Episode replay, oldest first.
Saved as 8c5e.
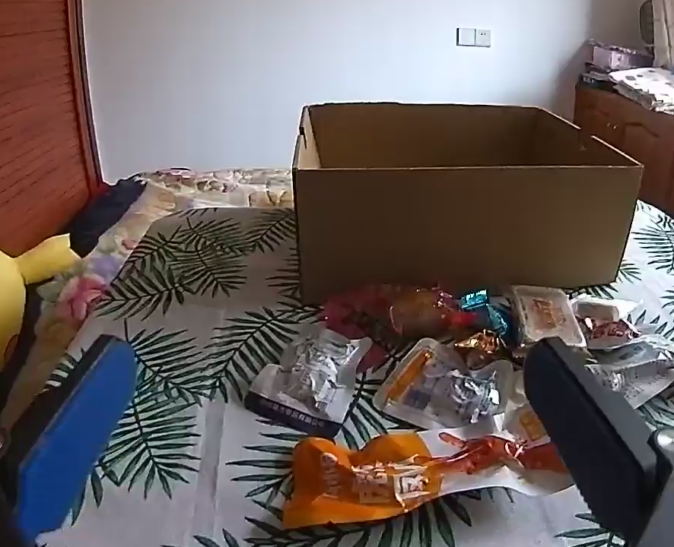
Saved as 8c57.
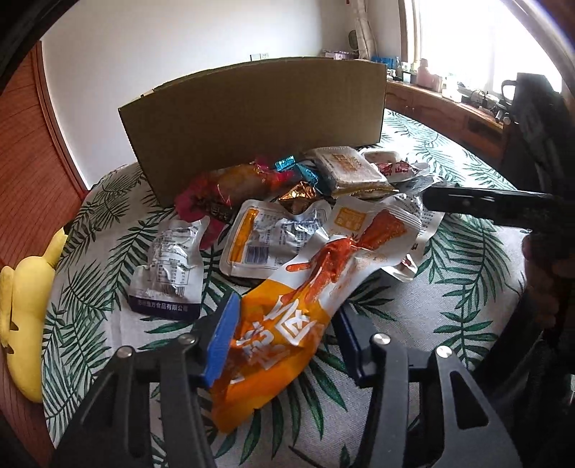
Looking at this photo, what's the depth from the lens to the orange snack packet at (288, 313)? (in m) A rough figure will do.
0.10 m
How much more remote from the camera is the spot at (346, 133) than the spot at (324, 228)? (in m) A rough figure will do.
0.09 m
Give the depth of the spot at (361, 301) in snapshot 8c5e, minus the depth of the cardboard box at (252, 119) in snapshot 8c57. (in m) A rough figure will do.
0.18 m
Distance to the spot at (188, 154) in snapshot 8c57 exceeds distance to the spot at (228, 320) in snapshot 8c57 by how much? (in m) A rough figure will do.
0.09 m
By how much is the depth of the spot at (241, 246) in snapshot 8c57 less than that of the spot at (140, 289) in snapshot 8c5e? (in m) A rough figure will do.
0.26 m
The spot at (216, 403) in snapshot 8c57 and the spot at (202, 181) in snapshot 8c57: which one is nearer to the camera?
the spot at (216, 403) in snapshot 8c57
